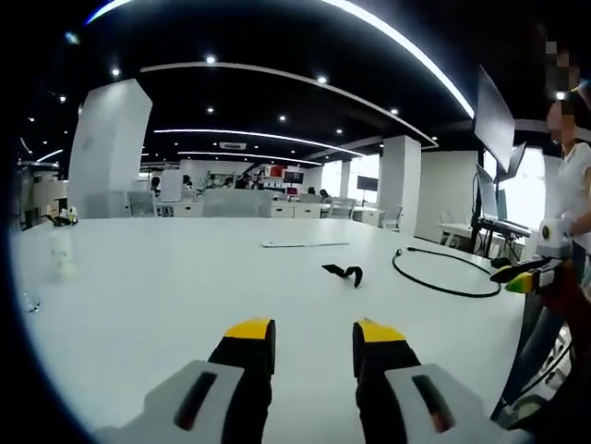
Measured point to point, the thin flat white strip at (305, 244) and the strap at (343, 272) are 8.5 in apart.
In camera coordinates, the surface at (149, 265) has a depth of 11.6 in.
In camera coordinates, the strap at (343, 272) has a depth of 15.4 in.
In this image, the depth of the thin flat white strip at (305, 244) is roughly 23.1 in.
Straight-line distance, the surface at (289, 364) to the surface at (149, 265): 13.7 in.
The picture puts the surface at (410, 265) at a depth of 17.7 in.
